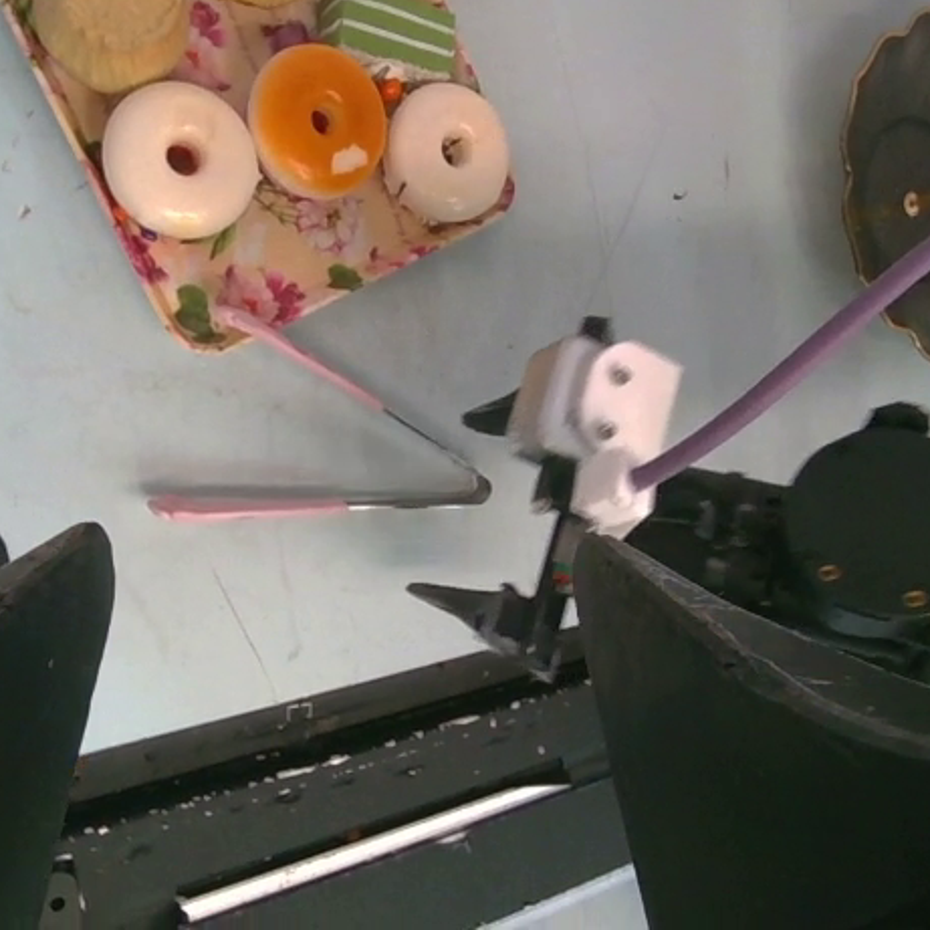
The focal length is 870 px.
how far left-right is the orange sweet near x=315, y=103 relative to the hand
Measure in centimetres. Digits only. Count right as positive. Answer: -1.2
How much lateral travel brings the tool tip in line with the tray near x=303, y=253? Measure in centimetres. Digits only. Use signs: + is right. Answer: -2.0
With 40 cm more along my pointing direction, would I still be short of the orange sweet near x=315, y=103? Answer: No.
Would the hand remain short of the tray near x=303, y=253 following a 45 cm forward move along its axis? Answer: No.
